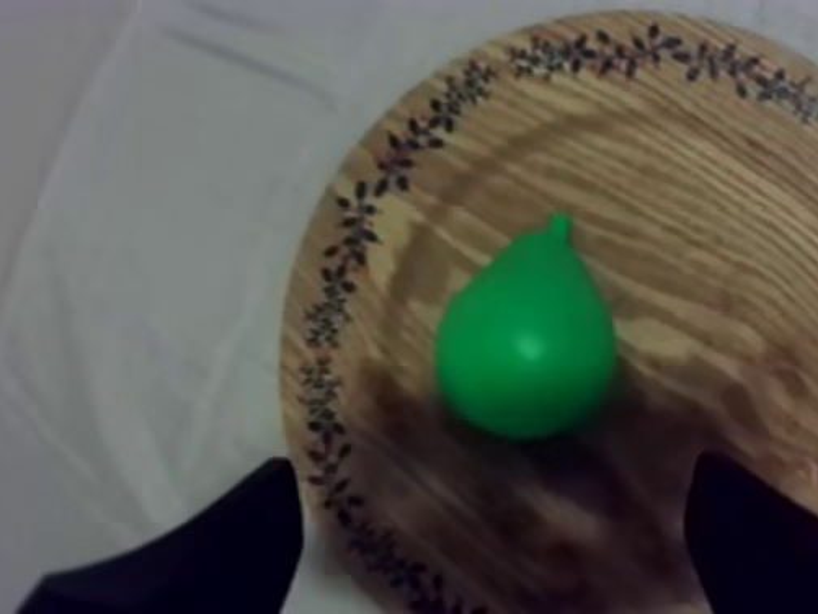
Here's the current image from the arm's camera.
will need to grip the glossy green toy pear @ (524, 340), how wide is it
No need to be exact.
About 7 cm
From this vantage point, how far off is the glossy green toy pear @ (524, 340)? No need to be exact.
About 23 cm
